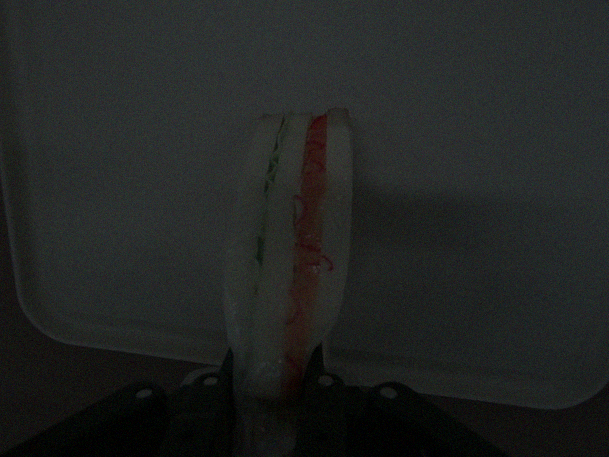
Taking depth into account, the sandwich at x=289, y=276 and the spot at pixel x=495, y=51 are fifteen centimetres apart.
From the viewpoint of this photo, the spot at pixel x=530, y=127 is nineteen centimetres away.
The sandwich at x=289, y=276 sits thirteen centimetres from the camera.
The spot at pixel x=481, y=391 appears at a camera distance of twenty-three centimetres.
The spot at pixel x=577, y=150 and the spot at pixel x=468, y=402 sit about seventeen centimetres from each other.
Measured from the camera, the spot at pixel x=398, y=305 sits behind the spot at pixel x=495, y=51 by four centimetres.
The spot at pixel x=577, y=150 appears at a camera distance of nineteen centimetres.
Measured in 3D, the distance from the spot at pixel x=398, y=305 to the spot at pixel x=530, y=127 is twelve centimetres.
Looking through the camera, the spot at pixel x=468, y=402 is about twenty-four centimetres away.
